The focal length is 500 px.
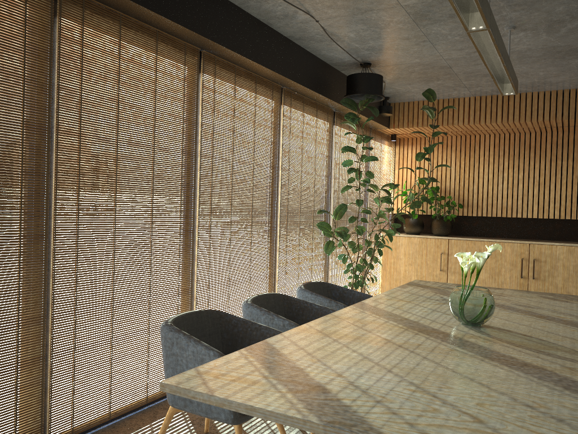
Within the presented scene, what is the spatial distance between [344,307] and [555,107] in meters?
5.01

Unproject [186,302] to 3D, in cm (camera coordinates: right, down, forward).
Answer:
(-91, 76, 446)

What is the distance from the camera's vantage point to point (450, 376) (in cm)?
225

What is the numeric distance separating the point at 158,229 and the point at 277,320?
1.27 metres

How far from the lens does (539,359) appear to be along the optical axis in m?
2.57

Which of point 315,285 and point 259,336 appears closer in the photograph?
point 259,336

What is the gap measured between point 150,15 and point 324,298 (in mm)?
2724

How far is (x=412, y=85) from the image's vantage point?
23.6 ft

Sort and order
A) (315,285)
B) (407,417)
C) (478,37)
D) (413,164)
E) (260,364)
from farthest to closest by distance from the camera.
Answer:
(413,164)
(315,285)
(478,37)
(260,364)
(407,417)

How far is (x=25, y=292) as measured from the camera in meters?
3.14

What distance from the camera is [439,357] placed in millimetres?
2549

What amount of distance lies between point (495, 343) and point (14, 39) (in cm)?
335

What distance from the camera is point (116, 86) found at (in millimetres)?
3697

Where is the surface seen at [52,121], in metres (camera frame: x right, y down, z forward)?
(-1.55, -0.63, 3.28)

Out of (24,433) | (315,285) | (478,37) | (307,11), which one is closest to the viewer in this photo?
(24,433)

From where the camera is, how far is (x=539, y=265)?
7.79 meters

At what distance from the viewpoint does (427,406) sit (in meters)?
1.89

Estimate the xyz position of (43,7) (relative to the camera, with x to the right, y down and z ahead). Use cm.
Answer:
(-156, -132, 317)

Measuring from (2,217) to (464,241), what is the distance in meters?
7.09

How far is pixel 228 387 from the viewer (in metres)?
2.03

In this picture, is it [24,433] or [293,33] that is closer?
[24,433]

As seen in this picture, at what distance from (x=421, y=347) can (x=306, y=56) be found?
4.00 metres

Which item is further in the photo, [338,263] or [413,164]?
[413,164]
